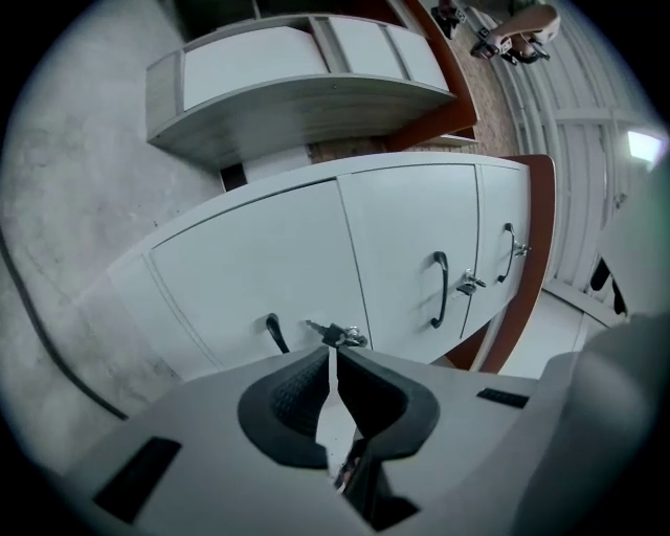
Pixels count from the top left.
**When you look at this photo, can you tell me which of the two, the surface at 382,150 or the surface at 223,340, is positioned farther away from the camera that took it? Reply in plain English.**
Comparing how far the surface at 382,150 and the surface at 223,340 are from the camera, the farther is the surface at 382,150.

**How far does the camera sit from the surface at 392,320? Round it. Reply in plain English.**
The distance between the lens and the surface at 392,320 is 0.18 m.

**How far from the camera would you say the surface at 324,277 is? Round it. Reply in plain English.**
Seen from the camera, the surface at 324,277 lies at a depth of 0.14 m.

**Using depth, how far is the surface at 382,150 from the surface at 223,340? Round it. Reply in plain English.**
The estimated distance from the surface at 223,340 to the surface at 382,150 is 0.85 m.

**Checking: how far is the surface at 469,271 from my camera right now? Round it. Reply in plain English.**
The distance between the camera and the surface at 469,271 comes out to 0.19 m.

**How far are the surface at 469,271 and the surface at 392,320 from each other? Round it. Reply in plain English.**
distance from the surface at 469,271 to the surface at 392,320 is roughly 0.14 m

**Quick check: how far is the surface at 347,161 from the surface at 324,277? Round it. Reply in plain English.**
Straight-line distance, the surface at 347,161 to the surface at 324,277: 0.10 m.

